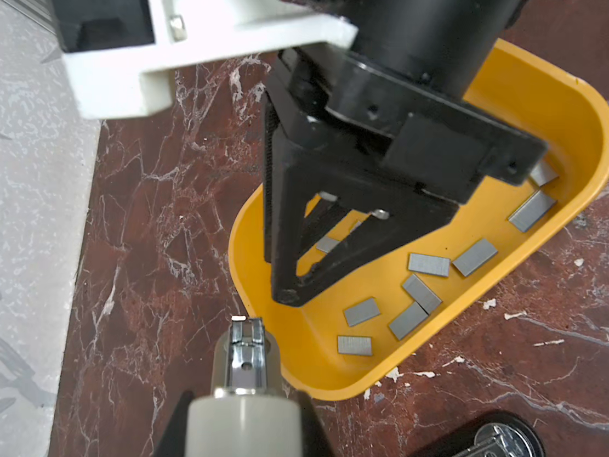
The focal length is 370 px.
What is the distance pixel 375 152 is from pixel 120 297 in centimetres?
46.7

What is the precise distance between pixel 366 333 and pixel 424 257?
2.81 inches

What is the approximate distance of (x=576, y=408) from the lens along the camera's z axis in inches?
9.72

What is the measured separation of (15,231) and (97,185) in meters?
0.141

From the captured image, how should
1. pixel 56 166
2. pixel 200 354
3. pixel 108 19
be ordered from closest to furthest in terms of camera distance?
1. pixel 108 19
2. pixel 200 354
3. pixel 56 166

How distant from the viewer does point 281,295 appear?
169 millimetres

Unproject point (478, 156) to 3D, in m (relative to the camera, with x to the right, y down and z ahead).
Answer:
(0.047, -0.019, 0.111)

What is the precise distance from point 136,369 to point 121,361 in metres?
0.034

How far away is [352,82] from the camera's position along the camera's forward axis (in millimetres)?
92

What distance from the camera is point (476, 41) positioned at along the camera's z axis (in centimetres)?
11.6

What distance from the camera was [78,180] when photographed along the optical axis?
2.038ft

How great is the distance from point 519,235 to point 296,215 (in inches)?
7.96

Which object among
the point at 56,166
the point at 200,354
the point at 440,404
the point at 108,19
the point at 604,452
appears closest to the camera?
the point at 108,19

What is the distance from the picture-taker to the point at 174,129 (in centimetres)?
51.4

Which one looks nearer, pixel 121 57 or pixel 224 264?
pixel 121 57

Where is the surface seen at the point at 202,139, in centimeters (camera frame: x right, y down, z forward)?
(-13.9, -11.2, 47.5)

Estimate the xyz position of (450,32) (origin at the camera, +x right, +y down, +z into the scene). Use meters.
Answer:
(0.041, -0.053, 0.111)

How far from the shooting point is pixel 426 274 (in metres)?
0.297

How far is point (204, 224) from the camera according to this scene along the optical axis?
43.5 cm

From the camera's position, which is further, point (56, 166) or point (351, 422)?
point (56, 166)

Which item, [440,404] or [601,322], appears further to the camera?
[440,404]

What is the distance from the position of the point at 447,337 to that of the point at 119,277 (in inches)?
16.40

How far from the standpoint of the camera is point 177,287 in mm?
432
